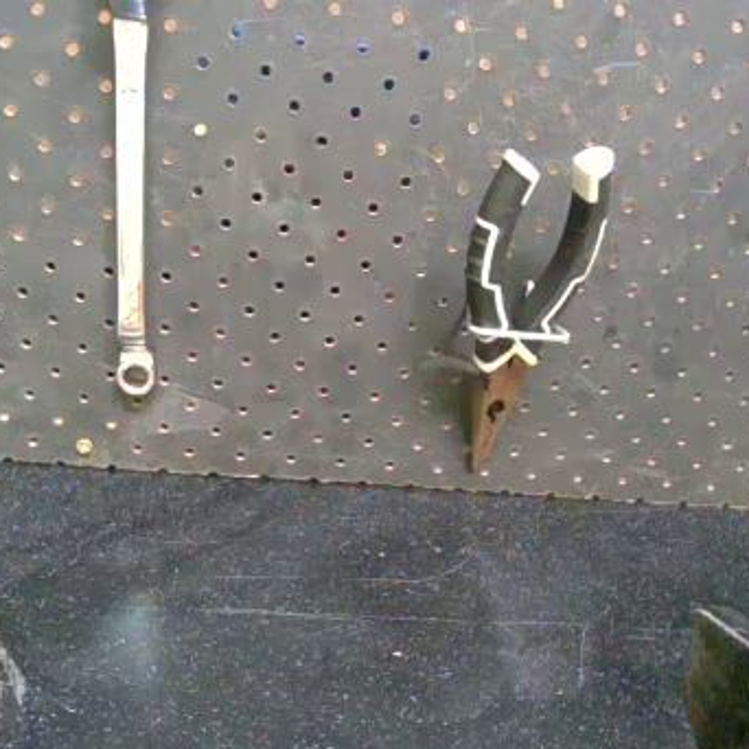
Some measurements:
From where the picture was taken, the slim wrench near 130,198 is about 305 millimeters away.
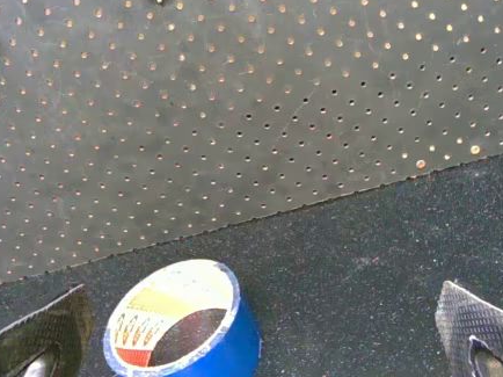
From where the picture was taken, the blue tape roll near 174,319 is about 293 millimeters away.
